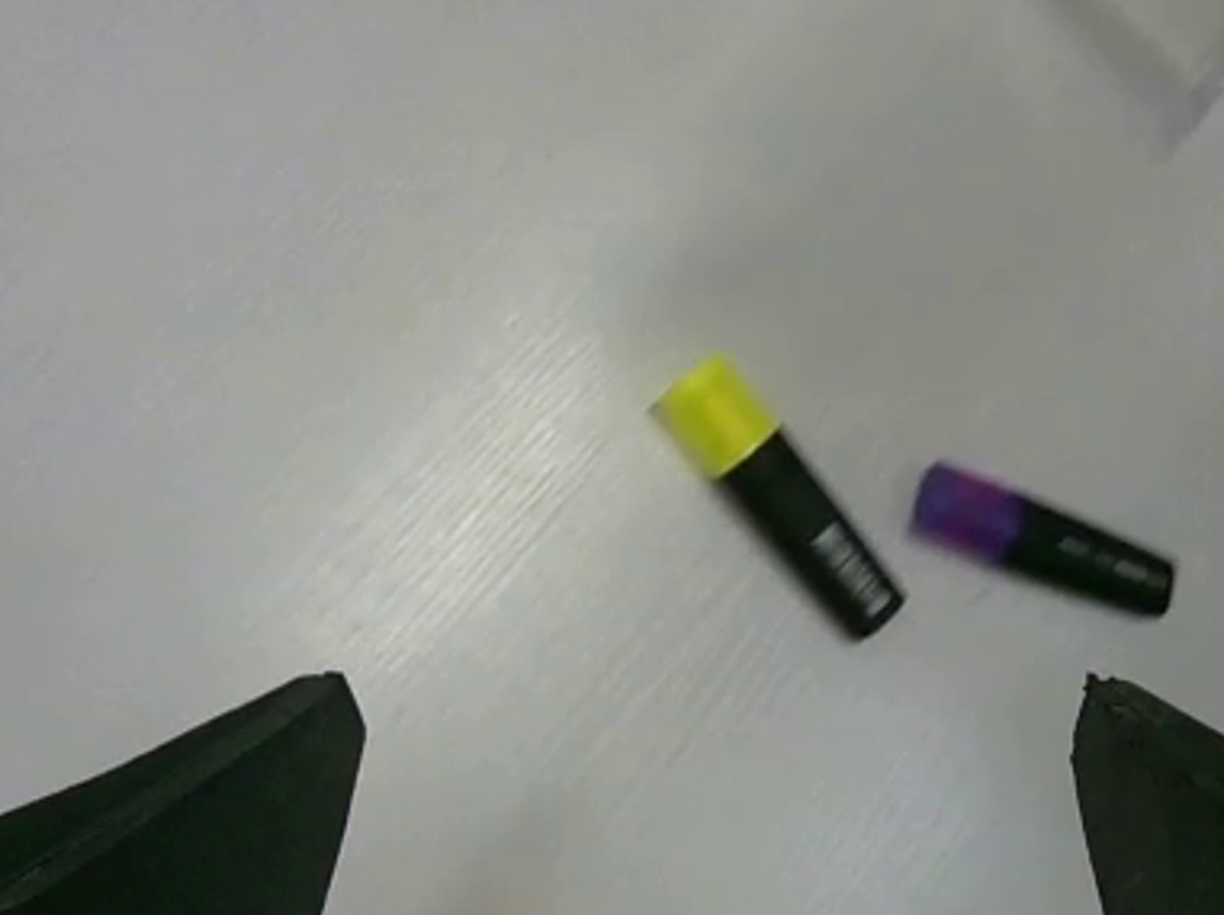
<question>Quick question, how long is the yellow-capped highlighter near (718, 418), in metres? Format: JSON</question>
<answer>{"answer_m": 0.103}</answer>
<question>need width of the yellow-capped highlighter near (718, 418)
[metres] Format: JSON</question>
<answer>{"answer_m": 0.026}</answer>
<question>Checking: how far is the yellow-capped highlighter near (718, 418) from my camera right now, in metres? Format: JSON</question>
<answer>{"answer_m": 0.405}</answer>
